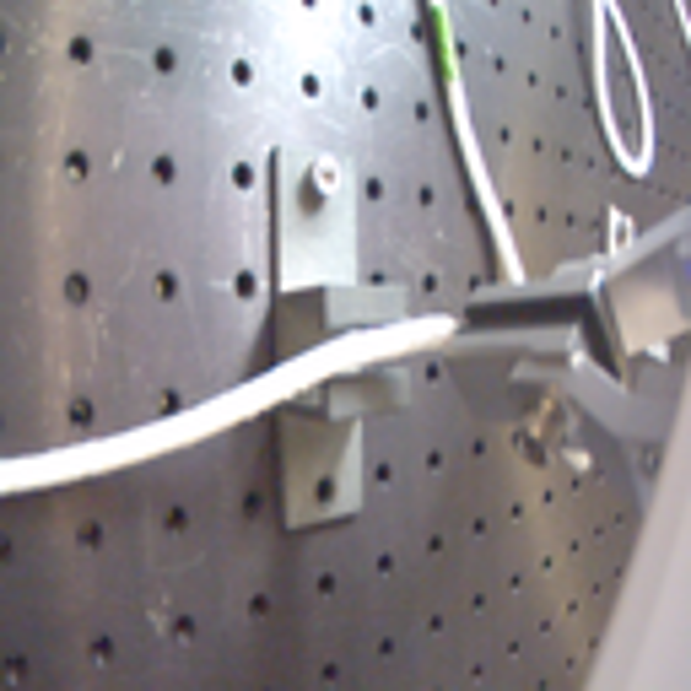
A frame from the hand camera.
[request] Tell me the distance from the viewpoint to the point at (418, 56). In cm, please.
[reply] 20 centimetres
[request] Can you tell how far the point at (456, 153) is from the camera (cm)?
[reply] 21 centimetres
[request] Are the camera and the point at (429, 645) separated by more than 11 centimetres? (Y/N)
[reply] Y
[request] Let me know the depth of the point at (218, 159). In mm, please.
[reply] 156 millimetres
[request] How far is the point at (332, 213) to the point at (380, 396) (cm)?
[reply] 5 centimetres
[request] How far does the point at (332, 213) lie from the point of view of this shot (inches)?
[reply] 7 inches
